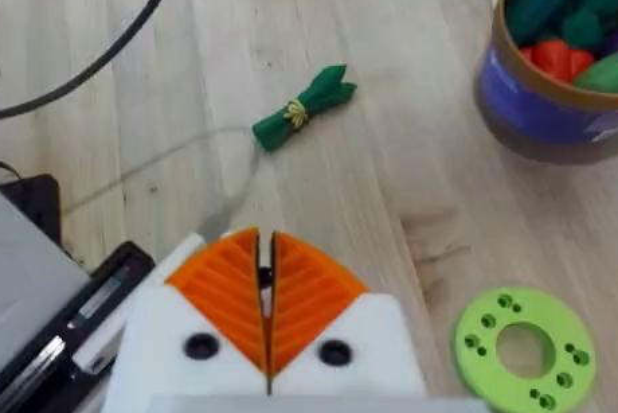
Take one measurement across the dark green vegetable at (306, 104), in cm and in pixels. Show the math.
Real size ~ 9.3 cm
Opposite edges: (255, 139), (343, 80)
Apparent size = sqrt((343 - 255)**2 + (139 - 80)**2) = 106 px
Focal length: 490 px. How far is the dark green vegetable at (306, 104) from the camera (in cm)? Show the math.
Distance from the camera = focal length * real size / apparent size = 490 * 9.3 / 106 = 43.0 cm
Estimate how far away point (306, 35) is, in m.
0.470
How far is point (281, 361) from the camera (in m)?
0.138
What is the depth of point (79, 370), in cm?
19.9
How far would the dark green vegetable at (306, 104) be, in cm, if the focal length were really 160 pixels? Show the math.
Distance from the camera = focal length * real size / apparent size = 160 * 9.3 / 106 = 14.0 cm
